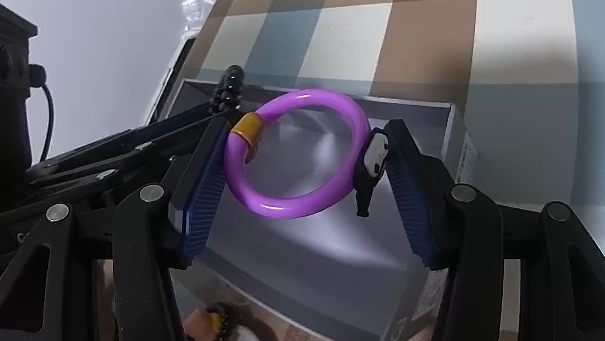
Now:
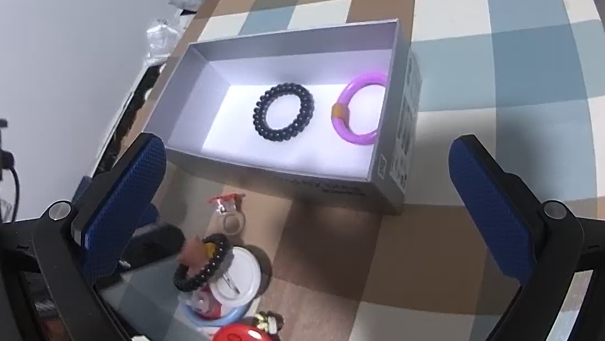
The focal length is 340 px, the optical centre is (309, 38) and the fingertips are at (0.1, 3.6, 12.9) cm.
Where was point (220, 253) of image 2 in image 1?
[226, 327]
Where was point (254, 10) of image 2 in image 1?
[273, 11]
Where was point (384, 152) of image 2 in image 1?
[404, 314]
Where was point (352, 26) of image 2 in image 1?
[388, 102]
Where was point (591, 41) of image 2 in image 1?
out of view
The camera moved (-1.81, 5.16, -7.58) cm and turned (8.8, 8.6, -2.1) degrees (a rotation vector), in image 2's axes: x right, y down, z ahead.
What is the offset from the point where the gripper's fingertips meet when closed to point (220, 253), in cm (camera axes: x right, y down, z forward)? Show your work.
Match in image 1: (226, 327)
Lens distortion: too large to triangulate
Depth by eye: about 17.3 cm
Right of the camera: about -5.4 cm
Down from the camera: about 13.2 cm
From the fingertips = (right, down, depth) - fingertips = (-5.4, 13.2, 17.3) - (0.1, 3.6, 12.9) = (-5.5, 9.6, 4.4) cm
Would closing now pinch that exact spot? no
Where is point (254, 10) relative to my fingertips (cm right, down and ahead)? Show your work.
Match in image 1: (273, 11)
Lens distortion: small
With the camera's turn undone = (273, 11) rotated by (-8.8, -8.6, 2.1) degrees = (220, 61)
Disparity in y = 61 - 10 = 51 px
Pixels from centre = 61 - 38 = 23 px
Depth = (focal length * move down - pixels from centre * move ahead) / disparity = (340 * 5.16 - 23 * (-7.58)) / 51 = (1754.4 - (-174.34)) / 51 = 1928.74 / 51 = 37.8 cm
Right of the camera = (x - centre x) * depth / focal length = (254 - 309) * 37.8 / 340 = -6.1 cm
Down from the camera = (y - centre y) * depth / focal length = (10 - 38) * 37.8 / 340 = -3.1 cm
From the fingertips = (right, down, depth) - fingertips = (-6.1, -3.1, 37.8) - (0.1, 3.6, 12.9) = (-6.2, -6.7, 24.9) cm
Would closing now pinch that exact spot? no
